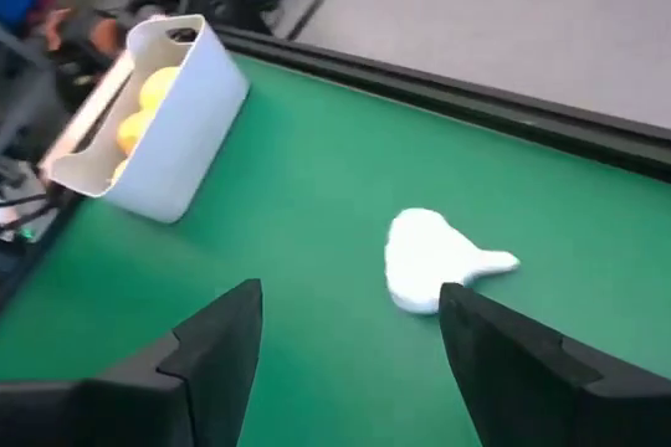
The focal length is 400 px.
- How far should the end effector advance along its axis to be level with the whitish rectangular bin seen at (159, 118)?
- approx. 261 mm
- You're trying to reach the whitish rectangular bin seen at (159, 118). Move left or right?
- left
